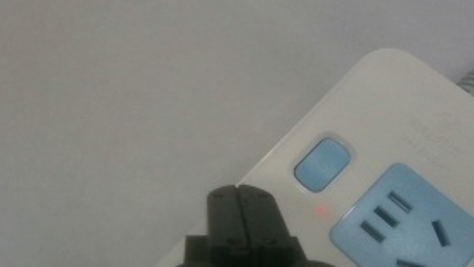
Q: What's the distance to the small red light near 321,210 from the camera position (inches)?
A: roughly 4.5 in
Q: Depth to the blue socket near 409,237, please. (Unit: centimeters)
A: roughly 10.9 cm
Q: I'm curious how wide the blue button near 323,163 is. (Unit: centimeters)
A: roughly 1.2 cm
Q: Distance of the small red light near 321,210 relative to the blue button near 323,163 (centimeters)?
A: roughly 1.6 cm
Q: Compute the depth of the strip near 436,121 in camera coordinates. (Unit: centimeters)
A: roughly 11.7 cm
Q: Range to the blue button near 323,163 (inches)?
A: roughly 4.7 in
